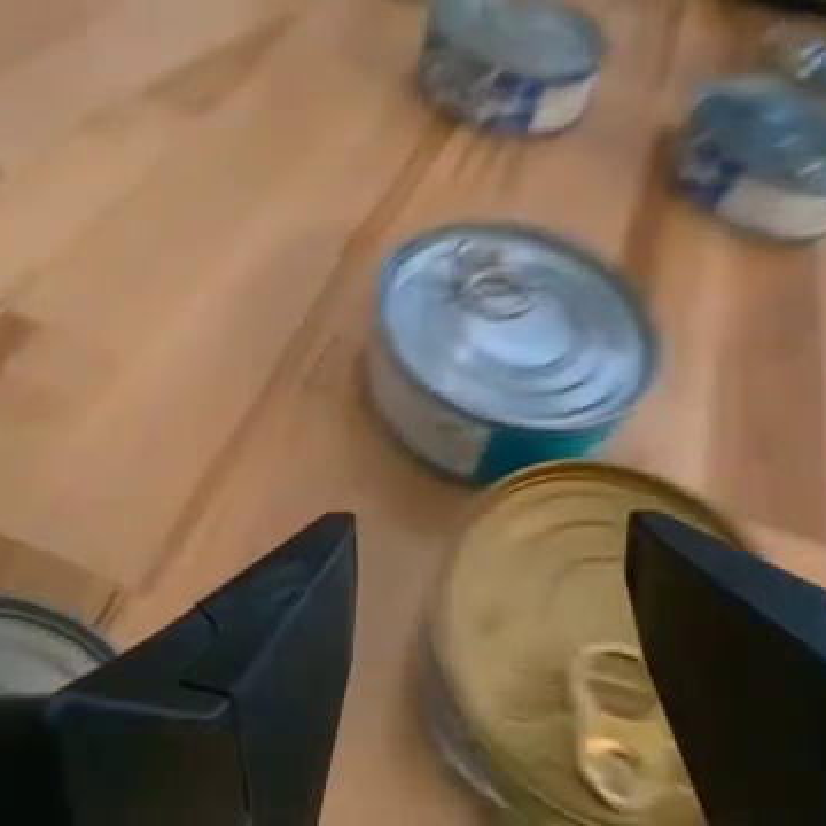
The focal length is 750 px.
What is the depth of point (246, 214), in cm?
27.4
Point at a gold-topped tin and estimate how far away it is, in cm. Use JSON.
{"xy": [538, 661], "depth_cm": 15.7}
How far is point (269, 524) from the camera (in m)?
0.198
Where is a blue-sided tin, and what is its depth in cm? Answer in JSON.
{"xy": [512, 356], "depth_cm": 21.2}
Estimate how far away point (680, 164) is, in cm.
34.4
